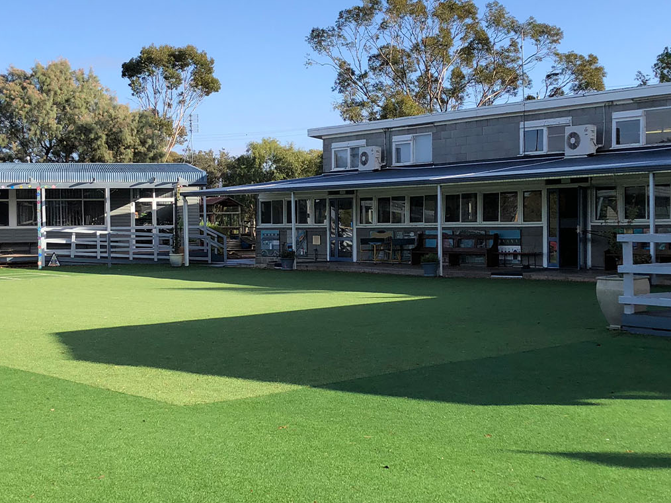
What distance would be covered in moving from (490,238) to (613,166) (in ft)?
21.8

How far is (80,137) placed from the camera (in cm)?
4789

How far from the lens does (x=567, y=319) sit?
12.6 meters

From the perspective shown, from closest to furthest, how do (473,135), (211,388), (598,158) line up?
(211,388) < (598,158) < (473,135)

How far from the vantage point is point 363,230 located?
28.3 meters

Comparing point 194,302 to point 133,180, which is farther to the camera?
point 133,180

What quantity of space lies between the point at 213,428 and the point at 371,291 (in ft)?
40.7

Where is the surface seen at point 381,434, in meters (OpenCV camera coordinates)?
(0.30, 1.22, 5.93)

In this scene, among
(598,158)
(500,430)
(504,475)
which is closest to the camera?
(504,475)

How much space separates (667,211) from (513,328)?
10.8 meters

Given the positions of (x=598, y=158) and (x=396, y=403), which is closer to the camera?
(x=396, y=403)

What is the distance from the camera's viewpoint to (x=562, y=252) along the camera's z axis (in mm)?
22976

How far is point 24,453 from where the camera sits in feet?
18.1

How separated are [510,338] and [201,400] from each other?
4721 mm

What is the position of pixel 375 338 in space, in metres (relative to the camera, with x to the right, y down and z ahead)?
(0.47, 1.04, 10.63)

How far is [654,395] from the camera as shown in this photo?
7208mm

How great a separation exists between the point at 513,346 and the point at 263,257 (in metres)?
21.0

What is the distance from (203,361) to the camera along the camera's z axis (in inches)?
359

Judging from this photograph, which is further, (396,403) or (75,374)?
(75,374)

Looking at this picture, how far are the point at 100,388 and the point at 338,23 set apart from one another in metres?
45.5

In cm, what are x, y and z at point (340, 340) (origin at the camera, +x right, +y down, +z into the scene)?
(6, 105, 1050)

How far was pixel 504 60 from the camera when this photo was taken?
1916 inches

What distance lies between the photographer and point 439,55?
159ft
